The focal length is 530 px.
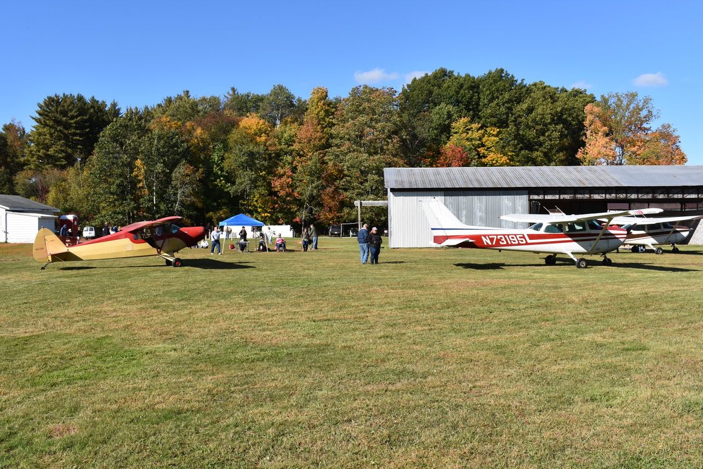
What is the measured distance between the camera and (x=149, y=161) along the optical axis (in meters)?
51.6

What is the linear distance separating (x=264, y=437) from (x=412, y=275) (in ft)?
41.3

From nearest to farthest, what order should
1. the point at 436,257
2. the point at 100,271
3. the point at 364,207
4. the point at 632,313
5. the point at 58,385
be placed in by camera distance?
the point at 58,385 < the point at 632,313 < the point at 100,271 < the point at 436,257 < the point at 364,207

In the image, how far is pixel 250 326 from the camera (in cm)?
857

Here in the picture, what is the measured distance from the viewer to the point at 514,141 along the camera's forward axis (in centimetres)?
6138

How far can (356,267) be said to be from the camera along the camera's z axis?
19528mm

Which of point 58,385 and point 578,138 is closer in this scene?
point 58,385

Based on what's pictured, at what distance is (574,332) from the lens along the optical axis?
25.4ft

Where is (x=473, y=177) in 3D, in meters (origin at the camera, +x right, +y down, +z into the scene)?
(8.53, -3.96, 37.12)

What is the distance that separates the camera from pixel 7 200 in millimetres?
47896

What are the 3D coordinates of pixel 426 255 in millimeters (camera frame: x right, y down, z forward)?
(3777, 1056, 26811)

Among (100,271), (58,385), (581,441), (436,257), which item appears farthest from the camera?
(436,257)

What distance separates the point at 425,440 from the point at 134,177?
53711mm

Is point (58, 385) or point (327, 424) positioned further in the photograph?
point (58, 385)

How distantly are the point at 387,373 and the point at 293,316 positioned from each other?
3883 mm

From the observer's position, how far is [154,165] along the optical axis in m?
51.5

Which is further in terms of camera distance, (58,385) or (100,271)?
(100,271)

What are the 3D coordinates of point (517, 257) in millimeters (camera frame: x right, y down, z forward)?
(7394, 1037, 23625)

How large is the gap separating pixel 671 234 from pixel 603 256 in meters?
6.57

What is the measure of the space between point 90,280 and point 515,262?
1523 centimetres

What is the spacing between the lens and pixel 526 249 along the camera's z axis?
18.8m

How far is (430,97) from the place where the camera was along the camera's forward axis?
253 feet

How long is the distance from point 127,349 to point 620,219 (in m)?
26.2
